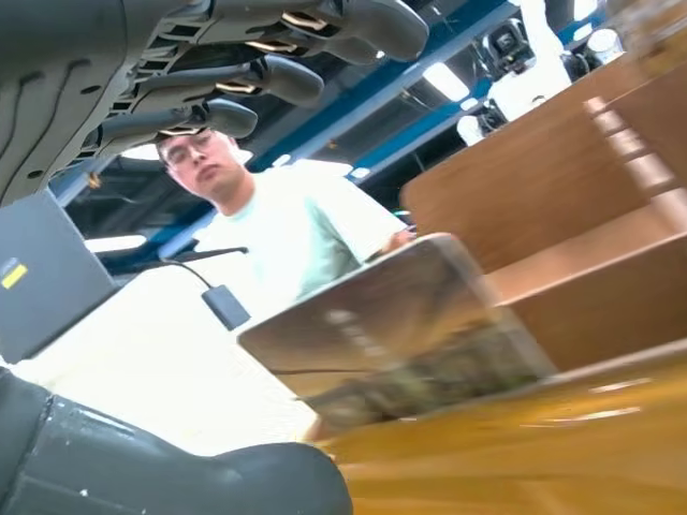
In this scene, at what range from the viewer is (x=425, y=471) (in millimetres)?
91

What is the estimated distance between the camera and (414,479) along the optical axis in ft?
0.303

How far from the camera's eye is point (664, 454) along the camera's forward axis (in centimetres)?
7.1

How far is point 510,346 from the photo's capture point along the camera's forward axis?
8.2 cm

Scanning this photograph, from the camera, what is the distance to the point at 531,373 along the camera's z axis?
8.4cm

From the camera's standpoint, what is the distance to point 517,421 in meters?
0.082

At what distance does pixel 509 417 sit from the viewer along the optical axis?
0.083 meters

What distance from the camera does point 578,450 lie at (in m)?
0.077

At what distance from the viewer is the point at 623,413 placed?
0.074 metres
